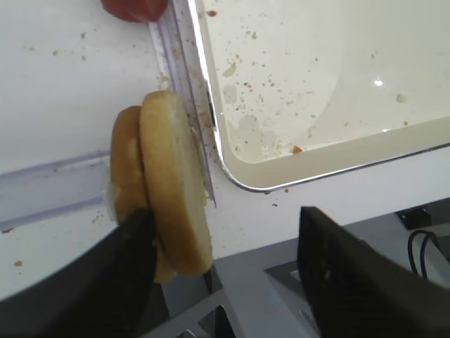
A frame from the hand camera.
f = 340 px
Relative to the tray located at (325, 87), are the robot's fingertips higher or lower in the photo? The robot's fingertips are lower in the photo.
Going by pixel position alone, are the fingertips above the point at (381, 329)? Yes.
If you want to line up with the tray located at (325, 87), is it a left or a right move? Right, no doubt.
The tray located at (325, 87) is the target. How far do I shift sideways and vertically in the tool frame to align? It's 66 mm right and 27 mm up.
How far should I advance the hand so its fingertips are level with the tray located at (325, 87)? 125 mm ahead.
